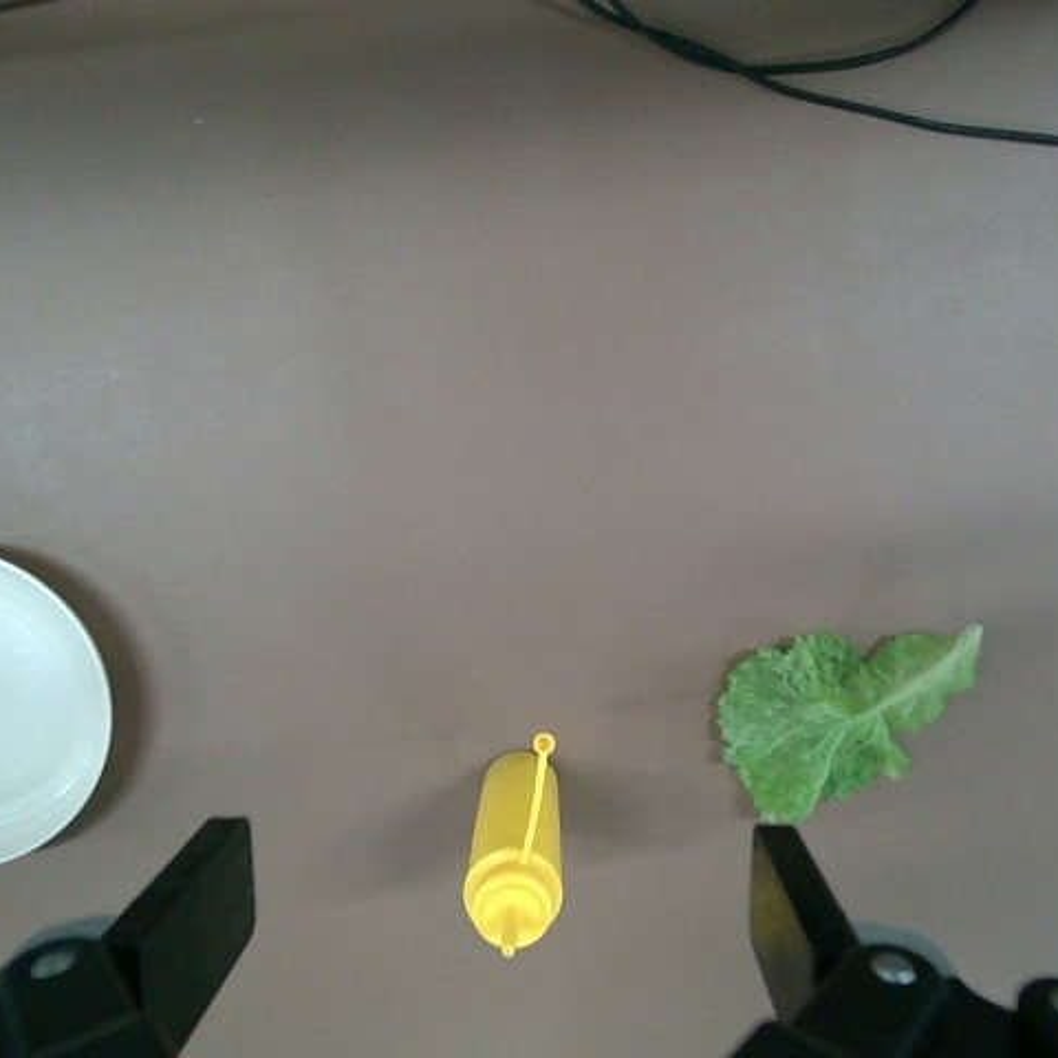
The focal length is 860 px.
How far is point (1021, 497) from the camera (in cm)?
54.4
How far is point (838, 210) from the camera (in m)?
0.52
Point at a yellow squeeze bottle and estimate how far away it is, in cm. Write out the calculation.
Pixel: (512, 891)
Opposite edges: (472, 846), (558, 846)
Size in pixels = 558 - 472 = 86 px
True size ~ 4.4 cm
Distance = focal length * true size / size in pixels = 860 * 4.4 / 86 = 44.0 cm
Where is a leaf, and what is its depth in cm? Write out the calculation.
Pixel: (812, 715)
Opposite edges: (726, 752), (974, 673)
Size in pixels = sqrt((974 - 726)**2 + (752 - 673)**2) = 260 px
True size ~ 15.9 cm
Distance = focal length * true size / size in pixels = 860 * 15.9 / 260 = 52.6 cm
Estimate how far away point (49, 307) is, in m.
0.51
